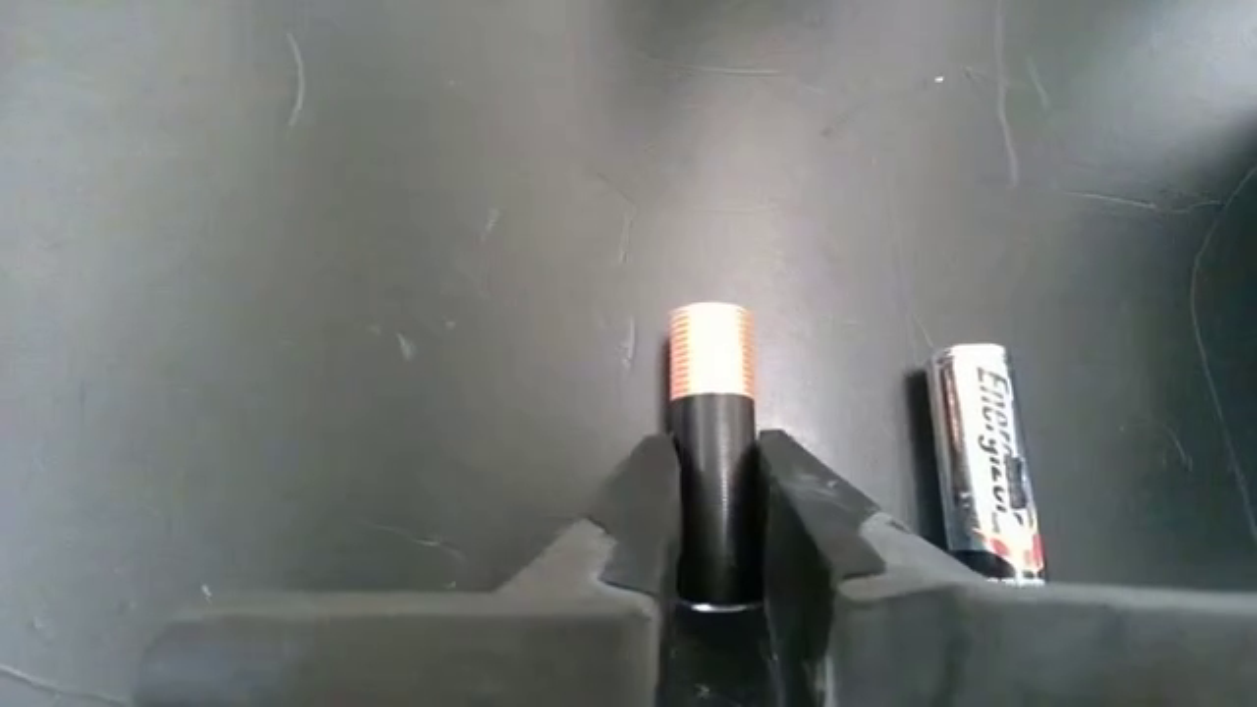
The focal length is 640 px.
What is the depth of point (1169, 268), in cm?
10.7
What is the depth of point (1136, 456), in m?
0.098
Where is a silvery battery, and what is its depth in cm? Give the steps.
Location: (988, 399)
Opposite edges: (942, 473), (1024, 460)
Size in the image = √((1024 - 942)² + (473 - 460)²) = 83 px
Physical size ≈ 1.1 cm
Depth = focal length × physical size / size in the image = 640 × 1.1 / 83 = 8.5 cm
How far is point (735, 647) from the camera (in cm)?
8.7
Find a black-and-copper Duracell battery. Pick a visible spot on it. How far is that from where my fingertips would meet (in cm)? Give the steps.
Where the fingertips would meet: at (691, 466), depth ≈ 10.9 cm
Black-and-copper Duracell battery: at (710, 330), depth ≈ 9.4 cm
Ahead = object depth - fingertip depth = 9.4 - 10.9 = -1.5 cm
Right of the fingertips ≈ 0.1 cm
Down from the fingertips ≈ -2.2 cm
Total distance = √(ahead² + right² + down²) = √((-1.5)² + 0.1² + (-2.2)²) = 2.7 cm
